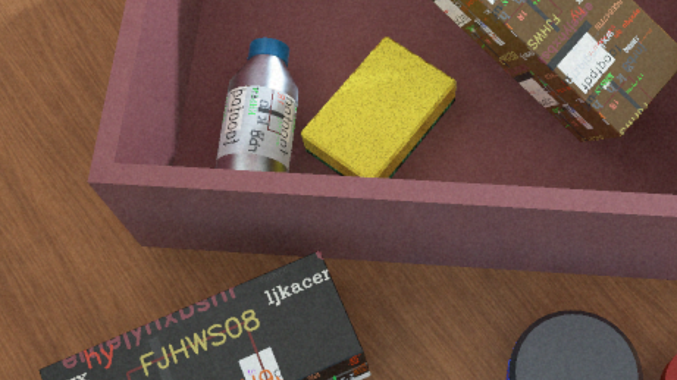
From the lens, the box at column 535, row 2 is about 620mm away.
The image puts the point at column 341, row 349 at a depth of 603mm.
The can at column 574, row 379 has a depth from the camera of 619mm.
The 3D distance between the point at column 517, row 206 and the box at column 535, row 2 comes to 137mm.
